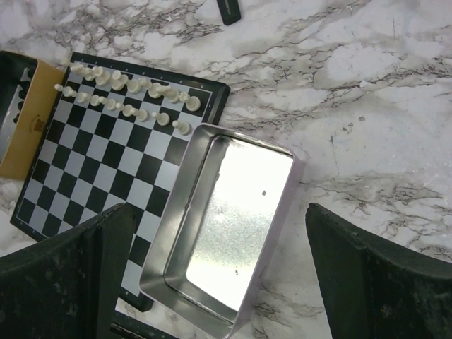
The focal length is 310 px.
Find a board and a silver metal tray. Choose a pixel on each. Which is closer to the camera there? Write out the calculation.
Board: at (107, 158), depth ≈ 40.7 cm
Silver metal tray: at (241, 172), depth ≈ 34.6 cm
Comparison: 34.6 < 40.7
Closer: silver metal tray
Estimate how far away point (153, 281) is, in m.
0.34
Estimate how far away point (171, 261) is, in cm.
35.8
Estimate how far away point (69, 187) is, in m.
0.43
